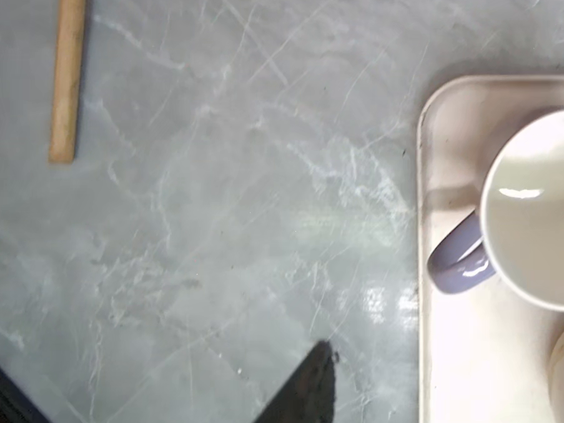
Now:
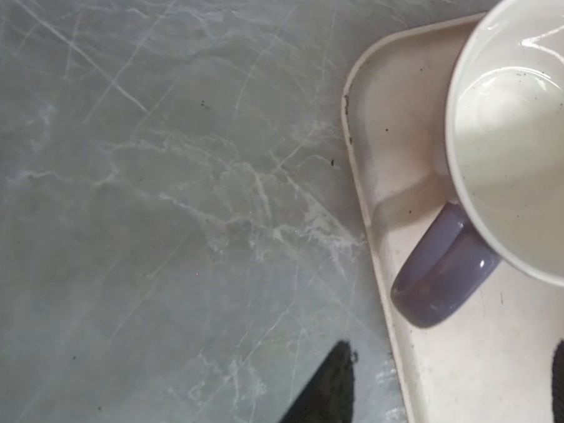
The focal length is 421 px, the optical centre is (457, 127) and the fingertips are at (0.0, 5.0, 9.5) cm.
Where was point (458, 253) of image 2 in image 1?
[476, 253]
